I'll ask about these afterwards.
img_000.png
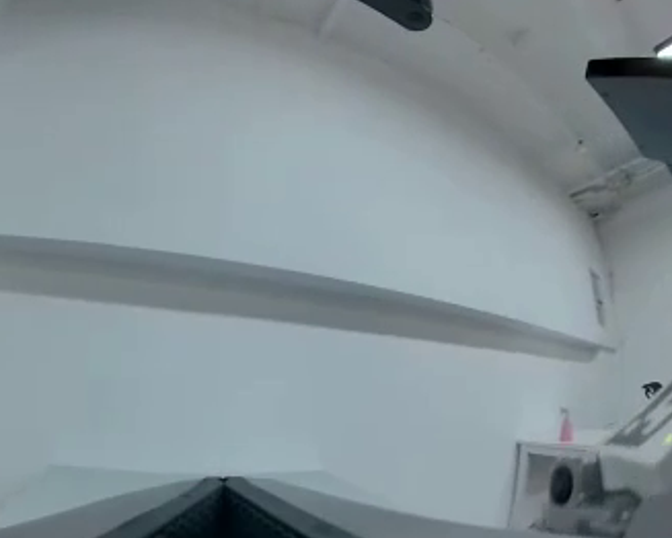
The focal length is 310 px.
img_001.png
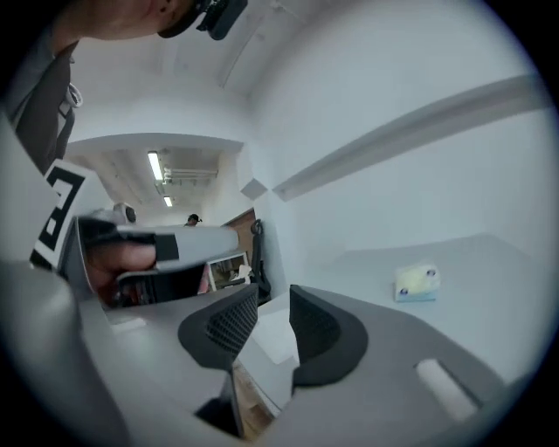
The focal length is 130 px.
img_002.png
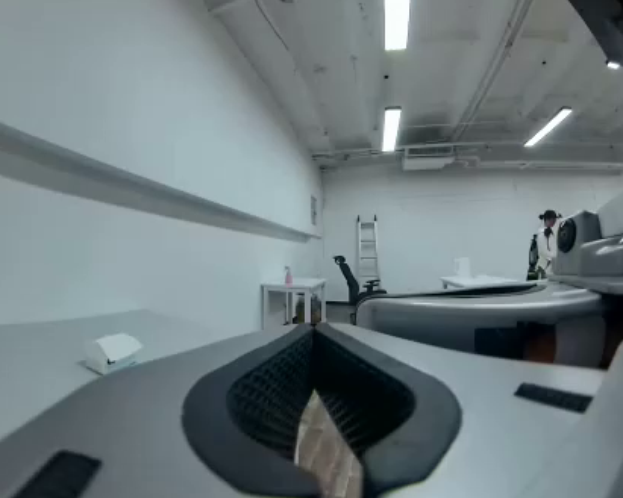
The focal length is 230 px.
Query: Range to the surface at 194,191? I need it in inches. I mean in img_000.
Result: Roughly 40.8 inches
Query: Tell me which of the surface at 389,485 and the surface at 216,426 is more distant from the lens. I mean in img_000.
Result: The surface at 389,485
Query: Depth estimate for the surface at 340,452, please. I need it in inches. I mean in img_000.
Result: Roughly 47.2 inches
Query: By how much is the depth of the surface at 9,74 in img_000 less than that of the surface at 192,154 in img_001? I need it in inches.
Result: 73.6 inches
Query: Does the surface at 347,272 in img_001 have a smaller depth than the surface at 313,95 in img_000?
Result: Yes
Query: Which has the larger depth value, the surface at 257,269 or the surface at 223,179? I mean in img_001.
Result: The surface at 223,179
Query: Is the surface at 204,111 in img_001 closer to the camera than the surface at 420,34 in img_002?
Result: Yes
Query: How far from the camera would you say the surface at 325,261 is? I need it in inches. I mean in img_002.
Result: Roughly 183.9 inches
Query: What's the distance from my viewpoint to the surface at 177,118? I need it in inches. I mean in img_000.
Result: Roughly 43.4 inches
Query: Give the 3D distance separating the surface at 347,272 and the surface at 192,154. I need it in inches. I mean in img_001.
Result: Roughly 147.6 inches
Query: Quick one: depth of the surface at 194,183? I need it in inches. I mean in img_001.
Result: Roughly 155.5 inches
